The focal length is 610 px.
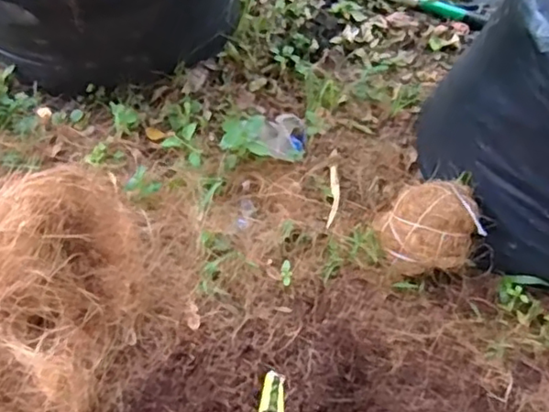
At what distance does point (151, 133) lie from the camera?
79.1cm

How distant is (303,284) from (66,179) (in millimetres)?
290

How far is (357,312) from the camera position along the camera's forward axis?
70.7cm

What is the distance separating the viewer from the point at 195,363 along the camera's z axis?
24.90 inches

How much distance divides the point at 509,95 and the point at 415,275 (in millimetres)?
216

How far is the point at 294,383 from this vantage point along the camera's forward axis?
590 millimetres

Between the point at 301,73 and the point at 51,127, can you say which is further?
the point at 301,73

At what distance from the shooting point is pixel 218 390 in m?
0.610

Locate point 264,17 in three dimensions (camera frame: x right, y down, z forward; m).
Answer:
(-0.019, -0.287, 0.934)

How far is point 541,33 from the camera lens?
59.3 centimetres

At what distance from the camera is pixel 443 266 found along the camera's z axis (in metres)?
0.693

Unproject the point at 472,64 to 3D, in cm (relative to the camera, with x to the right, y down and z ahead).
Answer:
(21.3, -15.5, 69.6)

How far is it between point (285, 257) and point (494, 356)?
246 mm

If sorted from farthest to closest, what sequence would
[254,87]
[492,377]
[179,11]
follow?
1. [254,87]
2. [179,11]
3. [492,377]

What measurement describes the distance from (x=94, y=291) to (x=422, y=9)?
2.282 ft

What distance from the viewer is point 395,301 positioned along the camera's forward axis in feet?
2.371

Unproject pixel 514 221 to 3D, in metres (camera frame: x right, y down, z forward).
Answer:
(0.256, 0.016, 0.693)

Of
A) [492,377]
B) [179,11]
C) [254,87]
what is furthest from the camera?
[254,87]

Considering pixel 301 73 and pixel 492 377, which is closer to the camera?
pixel 492 377

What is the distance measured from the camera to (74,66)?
0.786 meters

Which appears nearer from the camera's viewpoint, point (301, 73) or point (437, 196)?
point (437, 196)

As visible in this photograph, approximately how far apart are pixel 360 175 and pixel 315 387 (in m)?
0.306

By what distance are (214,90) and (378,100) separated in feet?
0.759
